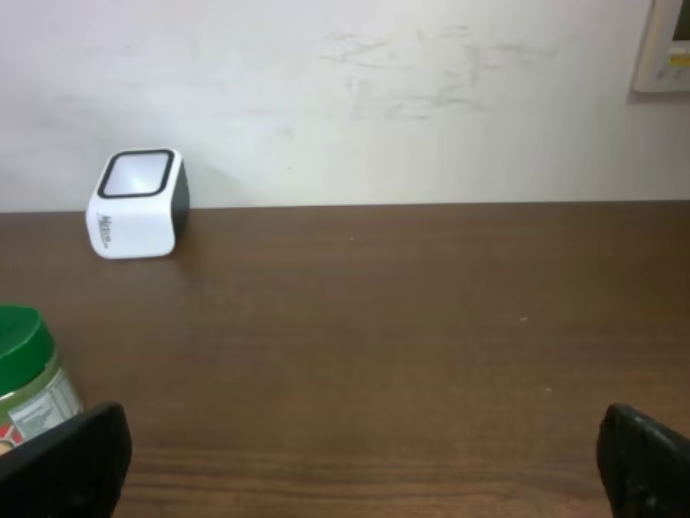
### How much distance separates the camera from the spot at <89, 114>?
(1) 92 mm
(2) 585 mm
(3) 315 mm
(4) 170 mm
2

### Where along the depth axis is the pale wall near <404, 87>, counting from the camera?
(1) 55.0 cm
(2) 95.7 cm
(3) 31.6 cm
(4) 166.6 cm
1

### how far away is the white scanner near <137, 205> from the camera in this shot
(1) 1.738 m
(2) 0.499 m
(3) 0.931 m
2

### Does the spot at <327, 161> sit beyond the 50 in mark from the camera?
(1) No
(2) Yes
1

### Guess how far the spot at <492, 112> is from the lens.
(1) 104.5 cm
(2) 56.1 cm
2

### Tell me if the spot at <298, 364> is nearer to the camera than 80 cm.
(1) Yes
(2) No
1

